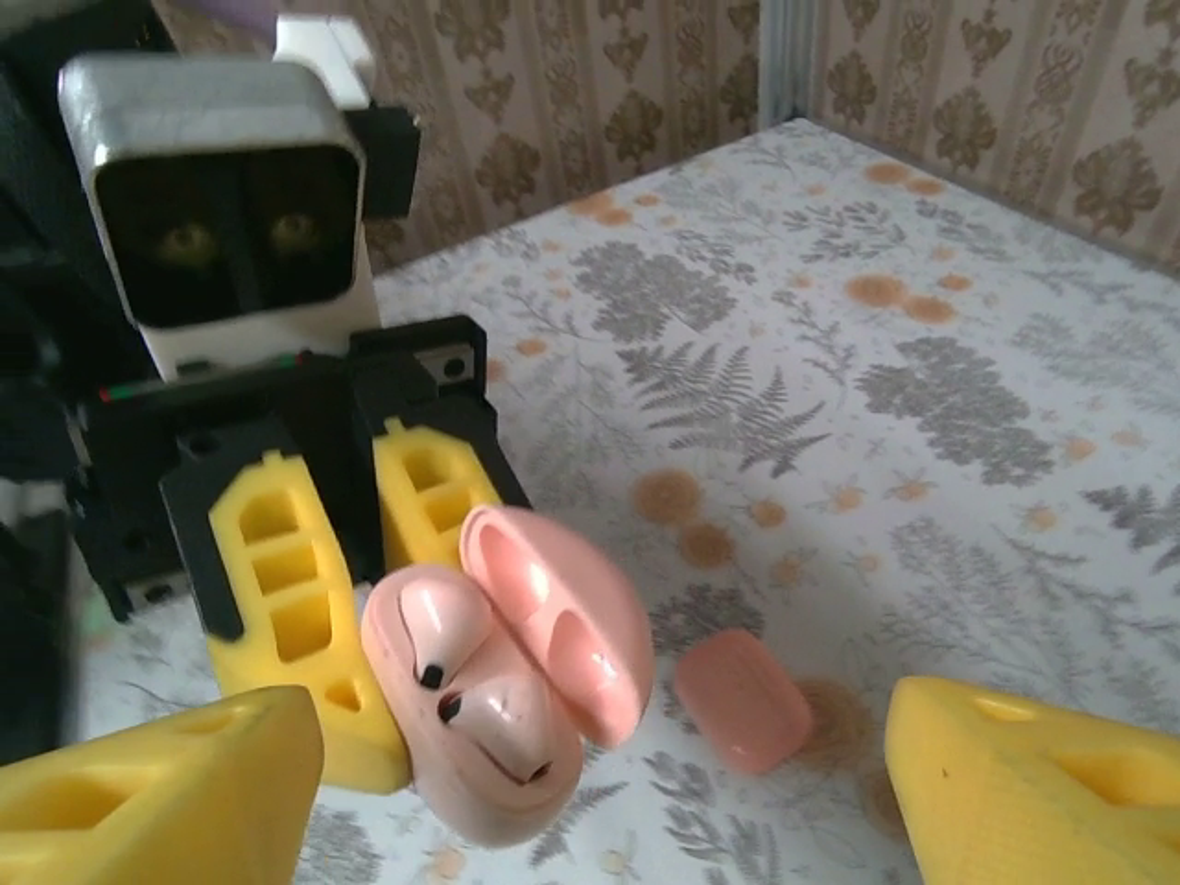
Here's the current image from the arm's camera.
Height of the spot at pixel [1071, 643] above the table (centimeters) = 0.0
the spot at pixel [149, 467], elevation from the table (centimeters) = 21.8
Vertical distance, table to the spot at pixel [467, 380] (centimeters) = 19.4
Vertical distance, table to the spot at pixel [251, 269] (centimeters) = 25.3
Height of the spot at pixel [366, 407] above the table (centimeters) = 21.7
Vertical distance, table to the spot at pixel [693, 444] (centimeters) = 0.0
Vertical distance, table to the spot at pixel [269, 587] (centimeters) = 21.3
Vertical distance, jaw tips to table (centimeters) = 22.5
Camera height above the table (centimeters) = 31.5
